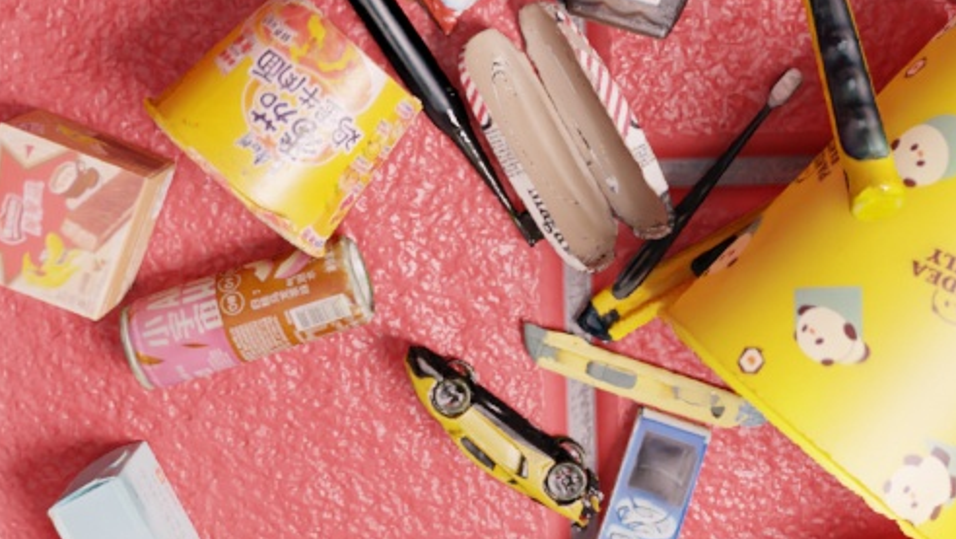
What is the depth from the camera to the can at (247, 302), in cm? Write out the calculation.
Edge pixels: (124, 351), (368, 277)
Physical size parallel to the image plane ≈ 15.6 cm
Size in the image = √((368 − 124)² + (351 − 277)²) = 255 px
Focal length ≈ 1780 px
Depth = focal length × physical size ÷ size in the image = 1780 × 15.6 ÷ 255 = 108.9 cm
